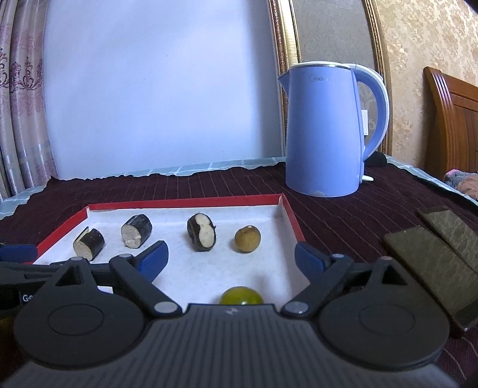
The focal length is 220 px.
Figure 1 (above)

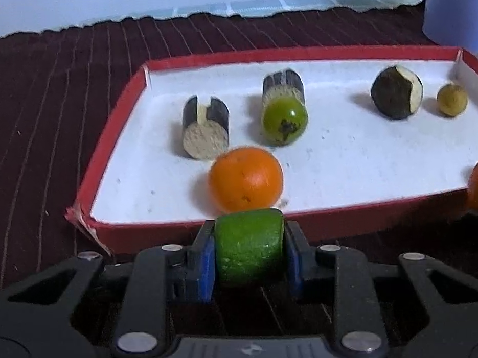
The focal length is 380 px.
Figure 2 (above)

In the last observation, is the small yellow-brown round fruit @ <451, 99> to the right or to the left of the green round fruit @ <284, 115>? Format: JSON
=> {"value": "right"}
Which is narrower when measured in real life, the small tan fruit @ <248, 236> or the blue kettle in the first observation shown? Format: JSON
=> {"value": "small tan fruit"}
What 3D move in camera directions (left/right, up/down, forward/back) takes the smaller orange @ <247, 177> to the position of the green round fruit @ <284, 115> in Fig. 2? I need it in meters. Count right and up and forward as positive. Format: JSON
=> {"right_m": 0.02, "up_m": 0.04, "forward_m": 0.06}
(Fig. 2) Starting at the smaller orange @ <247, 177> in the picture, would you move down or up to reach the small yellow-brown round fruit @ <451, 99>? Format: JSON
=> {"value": "up"}
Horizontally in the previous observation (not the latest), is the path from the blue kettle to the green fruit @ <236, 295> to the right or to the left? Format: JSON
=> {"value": "left"}
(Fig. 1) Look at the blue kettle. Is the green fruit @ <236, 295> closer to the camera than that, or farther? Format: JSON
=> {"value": "closer"}
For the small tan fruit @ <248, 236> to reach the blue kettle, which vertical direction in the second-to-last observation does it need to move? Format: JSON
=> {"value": "up"}
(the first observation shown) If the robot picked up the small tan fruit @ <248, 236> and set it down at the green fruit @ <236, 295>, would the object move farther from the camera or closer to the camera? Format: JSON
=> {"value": "closer"}
